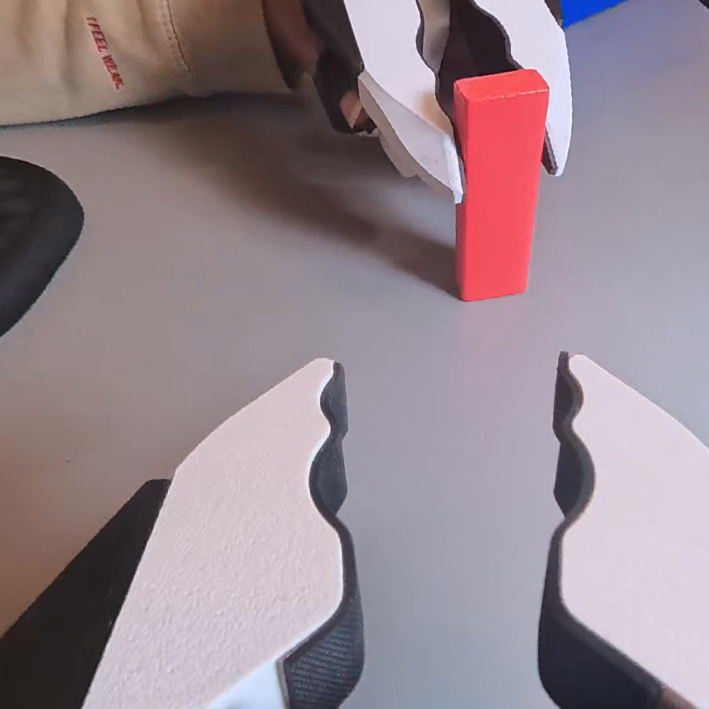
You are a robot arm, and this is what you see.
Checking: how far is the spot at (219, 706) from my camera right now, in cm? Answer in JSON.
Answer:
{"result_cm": 6.3}
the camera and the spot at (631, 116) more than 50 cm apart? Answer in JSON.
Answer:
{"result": false}
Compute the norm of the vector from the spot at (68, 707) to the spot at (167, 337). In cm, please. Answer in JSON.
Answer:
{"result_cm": 21.8}
